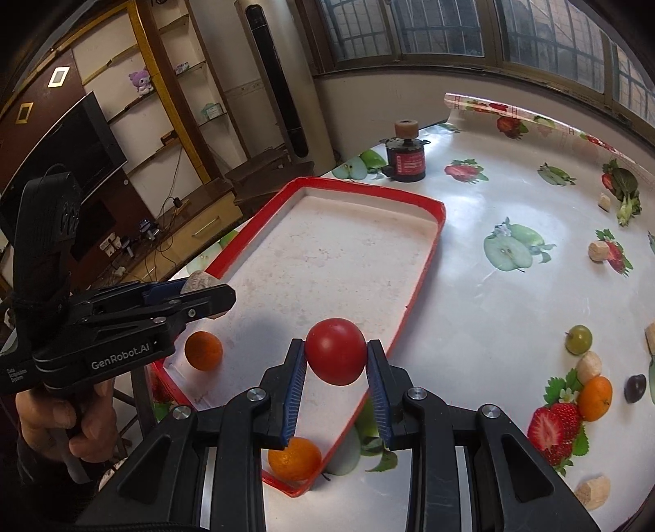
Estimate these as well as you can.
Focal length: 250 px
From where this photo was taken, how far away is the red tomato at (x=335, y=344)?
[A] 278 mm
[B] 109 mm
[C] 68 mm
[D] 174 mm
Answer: B
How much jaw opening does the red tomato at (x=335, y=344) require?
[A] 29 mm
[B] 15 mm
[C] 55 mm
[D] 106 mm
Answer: A
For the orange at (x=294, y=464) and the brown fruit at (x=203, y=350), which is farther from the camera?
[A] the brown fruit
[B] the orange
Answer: A
